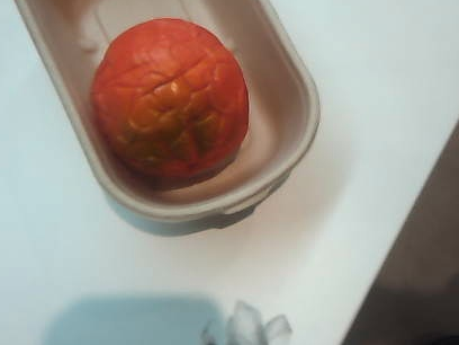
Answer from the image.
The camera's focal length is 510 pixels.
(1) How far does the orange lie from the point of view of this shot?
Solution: 21 cm
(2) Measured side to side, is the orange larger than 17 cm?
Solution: no
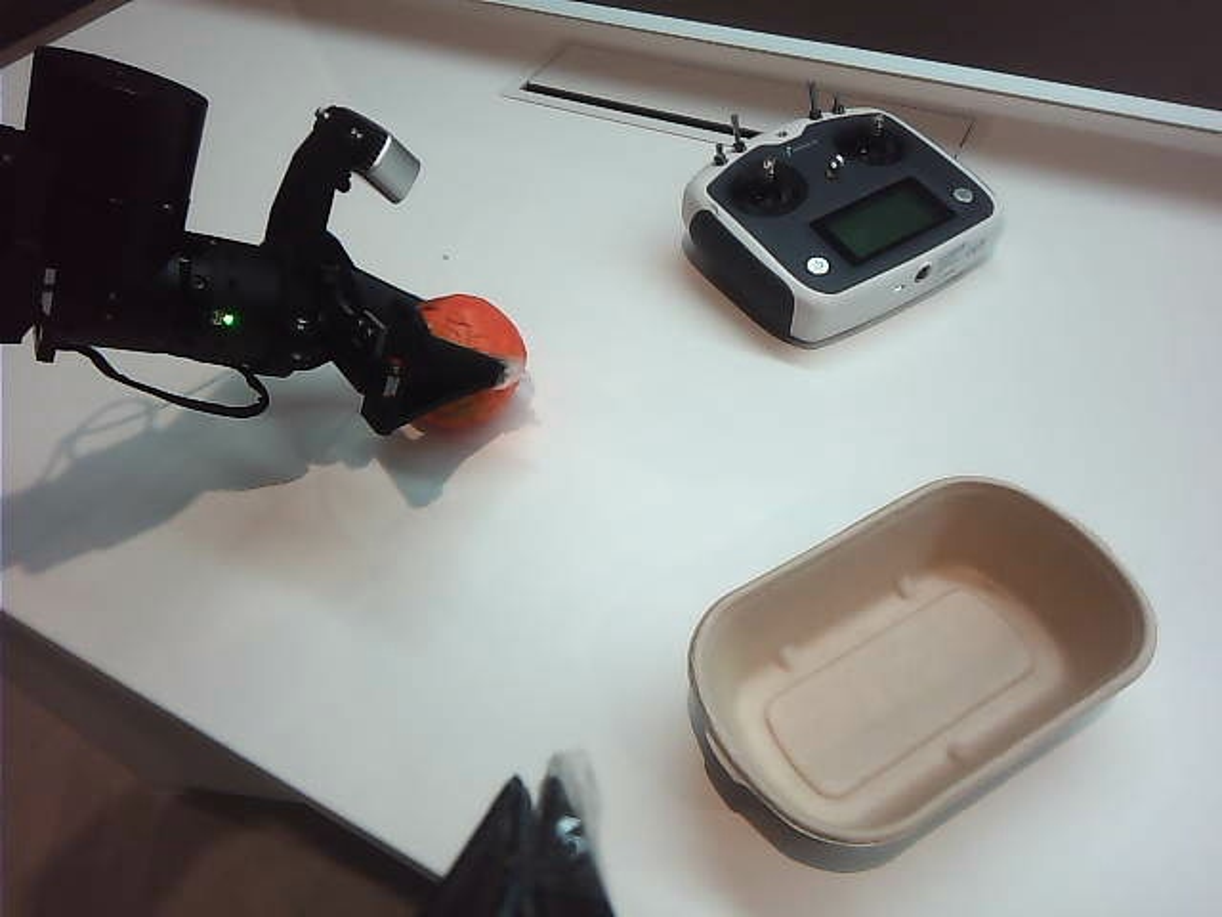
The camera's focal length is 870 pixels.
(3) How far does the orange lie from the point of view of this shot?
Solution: 46 cm
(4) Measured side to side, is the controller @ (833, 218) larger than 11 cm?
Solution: yes
